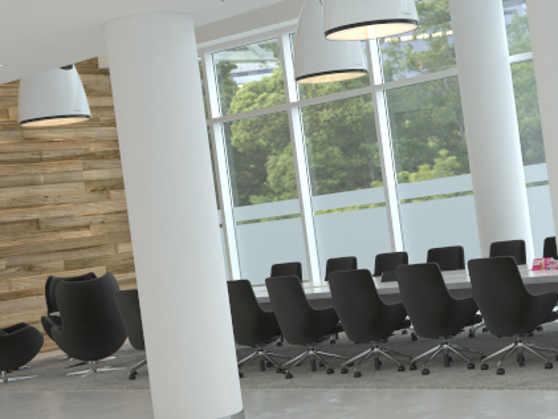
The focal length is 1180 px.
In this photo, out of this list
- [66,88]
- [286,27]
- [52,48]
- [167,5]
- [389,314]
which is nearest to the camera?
[167,5]

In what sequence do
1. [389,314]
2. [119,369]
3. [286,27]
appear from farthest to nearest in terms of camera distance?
[286,27], [119,369], [389,314]

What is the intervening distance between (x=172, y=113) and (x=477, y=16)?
648 centimetres

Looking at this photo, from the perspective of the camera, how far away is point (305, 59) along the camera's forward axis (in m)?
13.6

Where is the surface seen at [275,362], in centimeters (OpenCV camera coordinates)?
(-3, 150, 1157)

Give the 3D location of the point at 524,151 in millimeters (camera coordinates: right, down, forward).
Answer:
(3132, -740, 14810)

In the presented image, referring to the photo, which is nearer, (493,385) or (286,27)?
(493,385)

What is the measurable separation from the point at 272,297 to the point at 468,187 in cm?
510

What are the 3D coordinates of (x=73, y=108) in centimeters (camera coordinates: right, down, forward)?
(-251, -125, 1496)

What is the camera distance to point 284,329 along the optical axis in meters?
11.2

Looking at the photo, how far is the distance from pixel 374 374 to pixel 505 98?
5.02 m

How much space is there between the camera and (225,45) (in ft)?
59.2

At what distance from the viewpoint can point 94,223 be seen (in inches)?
746

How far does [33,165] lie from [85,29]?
31.0 feet

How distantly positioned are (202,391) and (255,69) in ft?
32.3

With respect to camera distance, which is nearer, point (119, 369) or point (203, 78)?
point (119, 369)

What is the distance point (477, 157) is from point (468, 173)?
124 centimetres

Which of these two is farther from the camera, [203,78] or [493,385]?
[203,78]

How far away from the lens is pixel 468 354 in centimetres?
1091

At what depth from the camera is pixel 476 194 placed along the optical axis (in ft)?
47.0

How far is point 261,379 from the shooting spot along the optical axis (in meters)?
11.2

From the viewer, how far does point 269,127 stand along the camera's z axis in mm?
17817

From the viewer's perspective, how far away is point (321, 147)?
1718 cm
